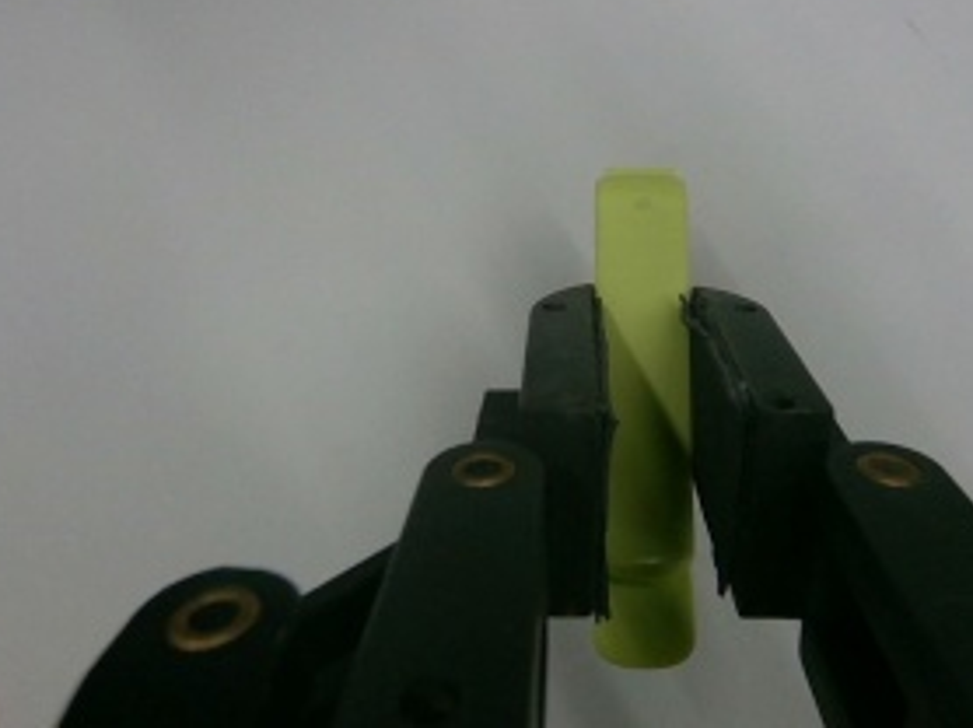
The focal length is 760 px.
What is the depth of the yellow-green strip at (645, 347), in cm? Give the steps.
Real span ≈ 6.6 cm
Endpoints: (645, 169), (645, 666)
Span in pixels = 666 - 169 = 497 px
Depth = focal length × real span / span in pixels = 760 × 6.6 / 497 = 10.1 cm
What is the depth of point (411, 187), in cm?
14.2
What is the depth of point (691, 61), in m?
0.15
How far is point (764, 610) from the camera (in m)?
0.08
